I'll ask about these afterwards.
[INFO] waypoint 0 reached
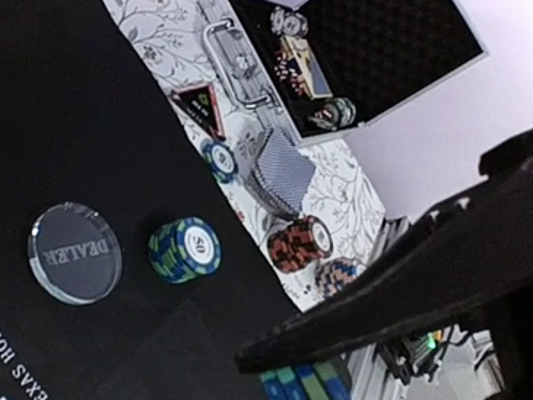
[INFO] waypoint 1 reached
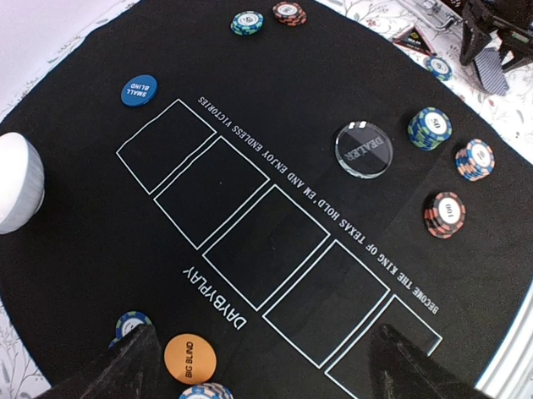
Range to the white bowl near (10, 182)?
21.7 centimeters
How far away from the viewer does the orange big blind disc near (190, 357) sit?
22.5 centimeters
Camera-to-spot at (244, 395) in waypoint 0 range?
33.6 centimeters
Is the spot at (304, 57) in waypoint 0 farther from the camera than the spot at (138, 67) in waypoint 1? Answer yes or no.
yes
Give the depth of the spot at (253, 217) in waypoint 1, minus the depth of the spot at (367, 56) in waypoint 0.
-39.0 centimeters
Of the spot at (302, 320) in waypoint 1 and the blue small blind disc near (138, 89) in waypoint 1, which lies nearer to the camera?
the spot at (302, 320) in waypoint 1
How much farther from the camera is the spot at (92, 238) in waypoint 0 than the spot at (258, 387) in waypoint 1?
6.6 centimeters
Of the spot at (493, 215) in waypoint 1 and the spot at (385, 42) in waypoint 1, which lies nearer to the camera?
the spot at (493, 215) in waypoint 1
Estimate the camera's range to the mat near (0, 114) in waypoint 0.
26.9 centimeters
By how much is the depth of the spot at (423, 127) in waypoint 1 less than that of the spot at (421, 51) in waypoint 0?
35.4 centimeters
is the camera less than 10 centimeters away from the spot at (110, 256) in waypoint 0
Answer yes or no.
no
